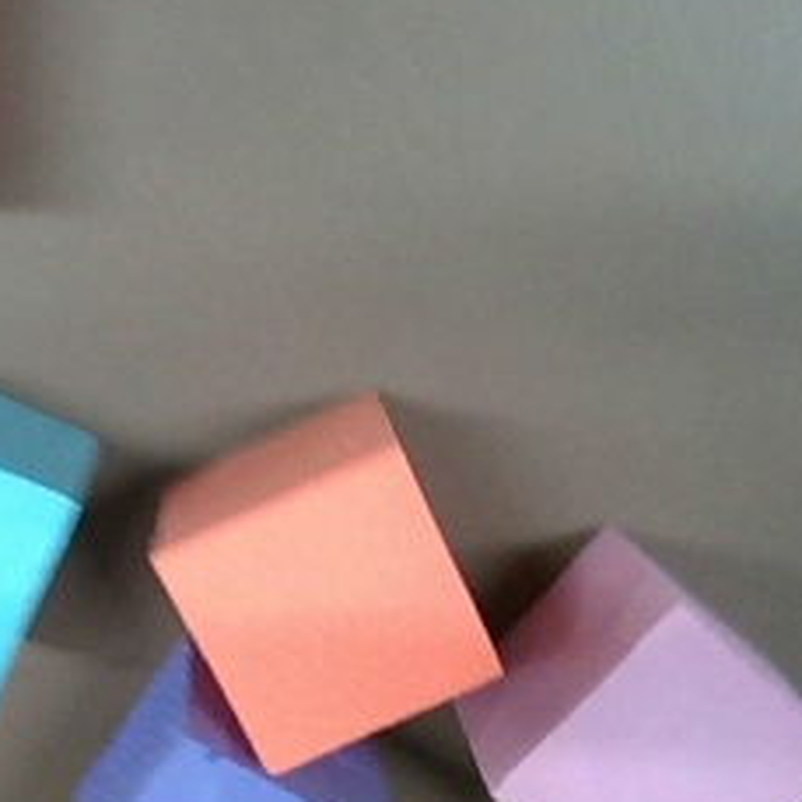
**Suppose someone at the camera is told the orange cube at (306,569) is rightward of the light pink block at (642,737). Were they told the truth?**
no

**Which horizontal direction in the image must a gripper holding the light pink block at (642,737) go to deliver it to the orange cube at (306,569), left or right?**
left

